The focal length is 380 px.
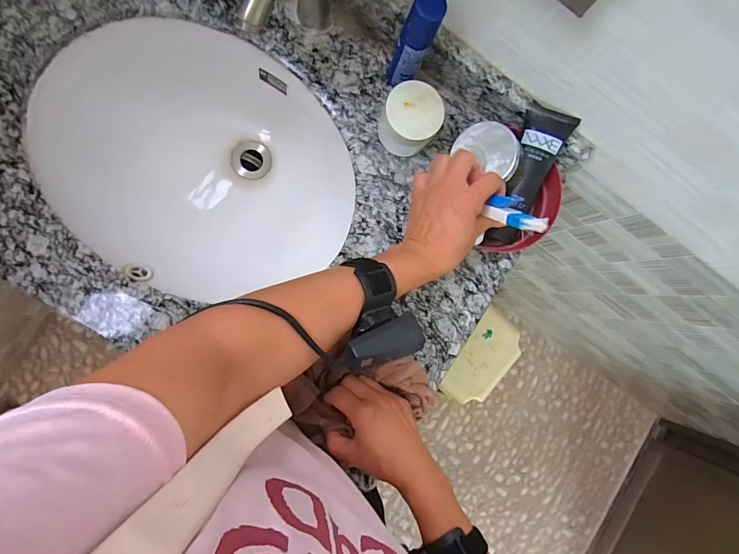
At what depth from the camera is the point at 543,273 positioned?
34.24 inches

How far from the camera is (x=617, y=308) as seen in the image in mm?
823

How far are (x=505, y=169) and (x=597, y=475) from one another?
1561 mm

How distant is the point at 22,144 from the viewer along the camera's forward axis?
426mm

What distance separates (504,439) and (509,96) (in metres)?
1.278

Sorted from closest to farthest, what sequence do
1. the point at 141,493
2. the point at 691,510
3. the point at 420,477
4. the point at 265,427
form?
the point at 141,493 → the point at 265,427 → the point at 420,477 → the point at 691,510

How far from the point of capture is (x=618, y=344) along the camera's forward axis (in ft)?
3.398

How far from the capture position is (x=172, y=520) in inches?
6.46

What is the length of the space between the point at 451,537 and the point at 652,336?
2.478ft

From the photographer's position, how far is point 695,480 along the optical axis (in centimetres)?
138.9

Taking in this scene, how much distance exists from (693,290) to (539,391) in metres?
0.906

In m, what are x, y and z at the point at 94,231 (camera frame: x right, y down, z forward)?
(-0.374, -0.062, 0.517)

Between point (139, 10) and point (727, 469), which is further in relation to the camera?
point (727, 469)

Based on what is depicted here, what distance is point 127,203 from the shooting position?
0.547 metres

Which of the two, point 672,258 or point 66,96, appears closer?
point 66,96

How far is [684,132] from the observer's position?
370 millimetres

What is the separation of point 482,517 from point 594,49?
5.041ft

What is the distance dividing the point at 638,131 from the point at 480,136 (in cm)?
16.5

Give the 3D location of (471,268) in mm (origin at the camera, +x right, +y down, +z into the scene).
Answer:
(131, -11, 487)

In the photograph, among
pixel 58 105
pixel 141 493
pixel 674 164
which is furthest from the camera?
pixel 58 105

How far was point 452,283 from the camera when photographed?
48.3cm

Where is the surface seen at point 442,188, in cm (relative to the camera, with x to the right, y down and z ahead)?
(7.2, -8.7, 37.4)

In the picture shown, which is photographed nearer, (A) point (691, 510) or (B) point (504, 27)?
(B) point (504, 27)
